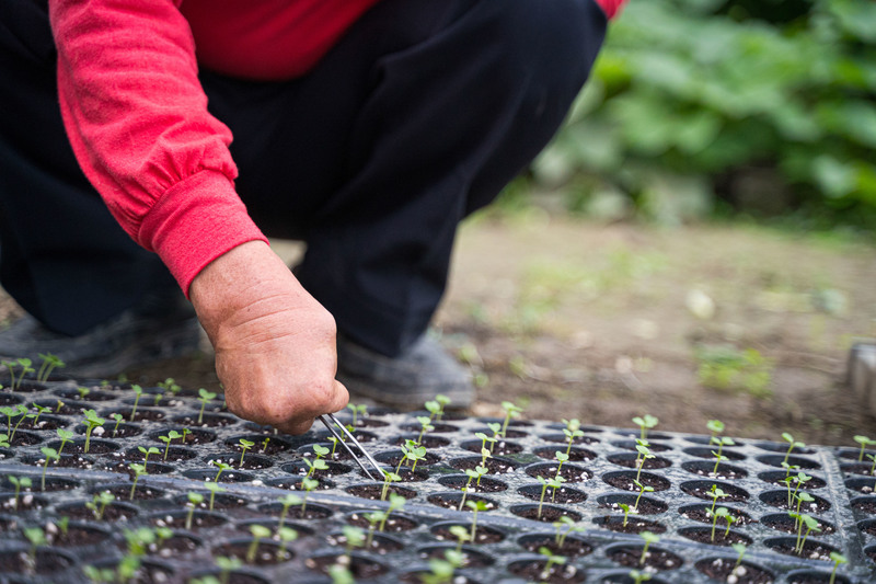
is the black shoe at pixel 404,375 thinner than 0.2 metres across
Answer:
Yes.
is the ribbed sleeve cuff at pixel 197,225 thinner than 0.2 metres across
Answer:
Yes.
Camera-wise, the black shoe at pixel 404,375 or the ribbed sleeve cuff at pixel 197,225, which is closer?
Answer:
The ribbed sleeve cuff.
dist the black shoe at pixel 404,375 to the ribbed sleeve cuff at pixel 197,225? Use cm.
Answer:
39.9 centimetres.
